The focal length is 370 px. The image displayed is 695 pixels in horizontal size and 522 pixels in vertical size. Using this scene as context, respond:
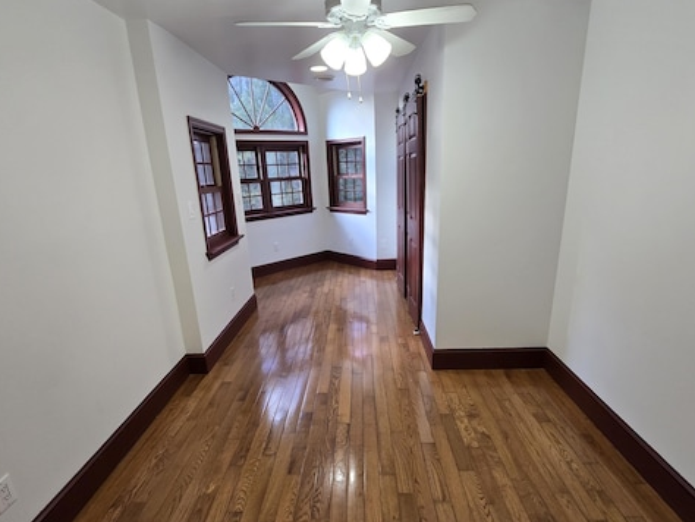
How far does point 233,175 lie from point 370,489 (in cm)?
312

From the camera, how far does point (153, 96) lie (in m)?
2.45

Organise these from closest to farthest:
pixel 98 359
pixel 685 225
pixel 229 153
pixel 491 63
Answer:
1. pixel 685 225
2. pixel 98 359
3. pixel 491 63
4. pixel 229 153

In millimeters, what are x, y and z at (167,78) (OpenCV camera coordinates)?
(-1180, -1187, 2569)

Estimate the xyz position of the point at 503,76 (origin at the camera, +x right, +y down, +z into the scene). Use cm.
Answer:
(94, -109, 231)

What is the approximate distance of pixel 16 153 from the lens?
155cm

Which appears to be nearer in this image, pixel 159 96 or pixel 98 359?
pixel 98 359

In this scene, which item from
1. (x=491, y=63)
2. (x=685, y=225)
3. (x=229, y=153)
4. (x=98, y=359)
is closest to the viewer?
(x=685, y=225)

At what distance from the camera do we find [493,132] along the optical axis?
93.5 inches

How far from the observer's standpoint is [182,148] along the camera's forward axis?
8.95ft

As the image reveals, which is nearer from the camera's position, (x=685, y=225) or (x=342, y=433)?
(x=685, y=225)

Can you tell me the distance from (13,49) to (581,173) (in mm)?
2869

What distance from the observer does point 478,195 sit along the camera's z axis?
247cm

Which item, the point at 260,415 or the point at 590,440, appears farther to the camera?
the point at 260,415

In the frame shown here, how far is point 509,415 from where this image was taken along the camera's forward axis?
221 cm

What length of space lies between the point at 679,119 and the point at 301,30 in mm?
2158

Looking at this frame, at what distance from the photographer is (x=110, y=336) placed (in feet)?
6.55

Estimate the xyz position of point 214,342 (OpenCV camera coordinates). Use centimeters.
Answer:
(-109, 68, 305)

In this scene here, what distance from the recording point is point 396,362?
2901 mm

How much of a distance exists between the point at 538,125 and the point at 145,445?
3.02m

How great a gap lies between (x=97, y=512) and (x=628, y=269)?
2.82 metres

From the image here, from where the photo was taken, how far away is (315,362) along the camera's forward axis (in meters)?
2.97

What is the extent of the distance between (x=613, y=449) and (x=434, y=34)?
2.70m
